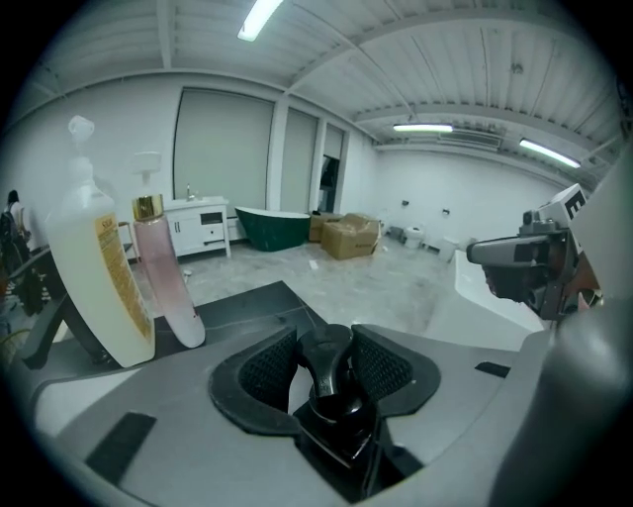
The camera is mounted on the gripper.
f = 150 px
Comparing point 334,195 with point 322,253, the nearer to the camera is point 322,253.
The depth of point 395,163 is 3.76 m.
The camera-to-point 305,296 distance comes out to 1.45 m.
